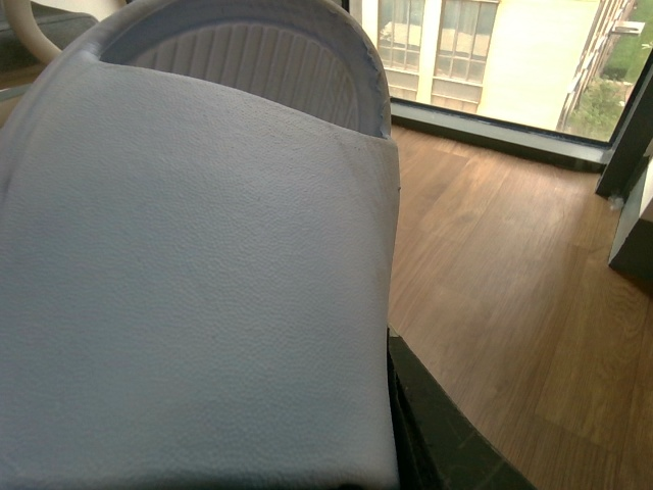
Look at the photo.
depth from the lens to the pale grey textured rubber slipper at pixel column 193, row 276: 6.1 cm
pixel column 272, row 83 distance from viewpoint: 9.2 cm
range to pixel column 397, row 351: 8.2 cm
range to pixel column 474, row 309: 69.7 cm
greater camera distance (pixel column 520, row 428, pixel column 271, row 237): pixel column 520, row 428
